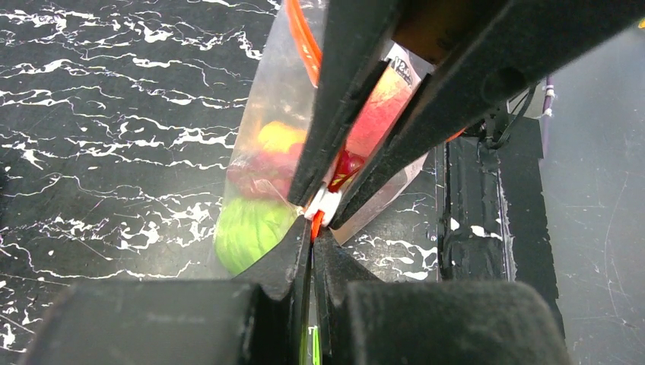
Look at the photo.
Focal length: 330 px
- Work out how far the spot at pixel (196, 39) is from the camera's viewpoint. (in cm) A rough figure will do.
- Around 48 cm
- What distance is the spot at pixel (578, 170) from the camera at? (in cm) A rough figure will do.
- Around 43 cm
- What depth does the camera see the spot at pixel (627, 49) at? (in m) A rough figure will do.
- Around 0.53 m
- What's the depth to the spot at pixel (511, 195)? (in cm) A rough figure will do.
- Around 40 cm
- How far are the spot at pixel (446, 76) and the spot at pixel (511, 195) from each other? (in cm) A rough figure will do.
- Around 38 cm
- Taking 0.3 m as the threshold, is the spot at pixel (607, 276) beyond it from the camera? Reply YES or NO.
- YES
